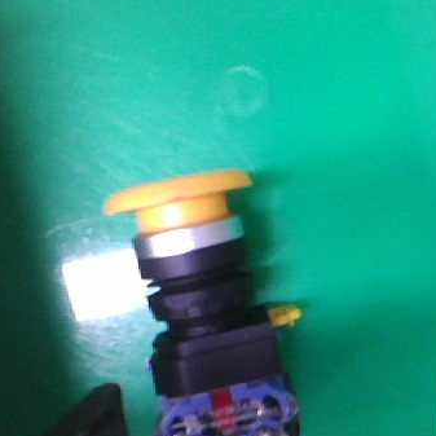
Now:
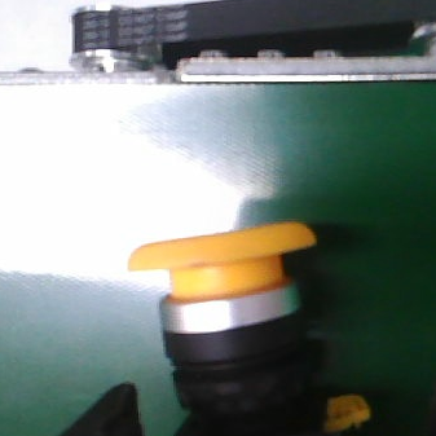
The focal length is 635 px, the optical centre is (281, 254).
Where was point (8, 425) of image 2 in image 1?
out of view
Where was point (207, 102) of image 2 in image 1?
out of view
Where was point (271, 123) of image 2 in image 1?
out of view
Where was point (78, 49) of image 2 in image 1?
out of view
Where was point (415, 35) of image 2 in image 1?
out of view
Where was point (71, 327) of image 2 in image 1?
out of view
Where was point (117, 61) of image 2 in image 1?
out of view
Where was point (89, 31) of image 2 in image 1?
out of view
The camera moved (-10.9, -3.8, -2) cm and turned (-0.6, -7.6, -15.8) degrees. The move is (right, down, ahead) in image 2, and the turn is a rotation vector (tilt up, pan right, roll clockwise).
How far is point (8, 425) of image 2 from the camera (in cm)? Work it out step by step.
In image 1: out of view, so can't triangulate
Depth by eye ≈ 15.2 cm
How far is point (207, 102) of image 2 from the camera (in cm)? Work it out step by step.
In image 1: out of view, so can't triangulate
Depth by eye ≈ 14.8 cm
